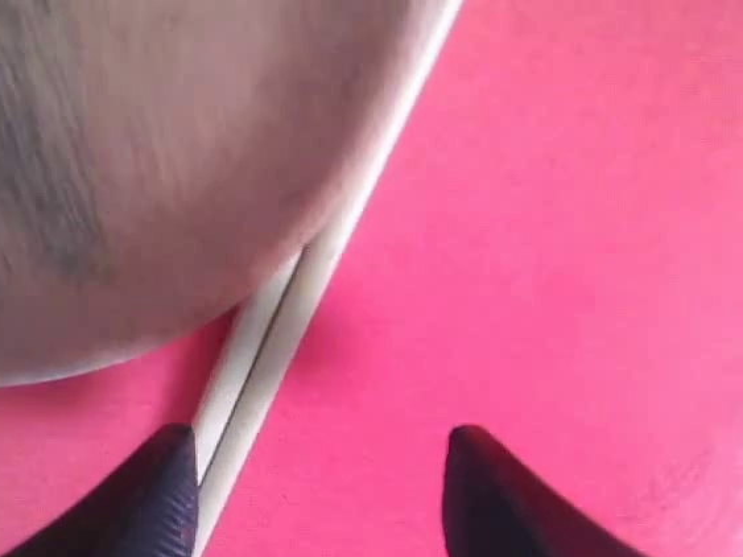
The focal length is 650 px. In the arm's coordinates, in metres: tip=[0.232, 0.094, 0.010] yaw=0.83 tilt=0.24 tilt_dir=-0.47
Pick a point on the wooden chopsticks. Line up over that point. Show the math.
Wooden chopsticks: at (296, 297)
Where the gripper would land: (319, 401)
Offset right in the image ≈ -0.005 m
Offset up in the image ≈ 0.026 m
Image right, in the arm's axes = (cos(yaw), sin(yaw)) = (cos(0.83), sin(0.83)) = (0.675, 0.738)
Image up, in the arm's axes = (-sin(yaw), cos(yaw)) = (-0.738, 0.675)
Move = offset right * image right + offset up * image up = -0.005 * (0.675, 0.738) + 0.026 * (-0.738, 0.675) = (-0.023, 0.014) m
Goal = tip + move = (0.232, 0.094) + (-0.023, 0.014) = (0.209, 0.108) m
Distance to move = sqrt((-0.023)^2 + 0.014^2) = 0.027 m
Lined up before the move (within 0.02 m)? 0.027 >= 0.02, so no
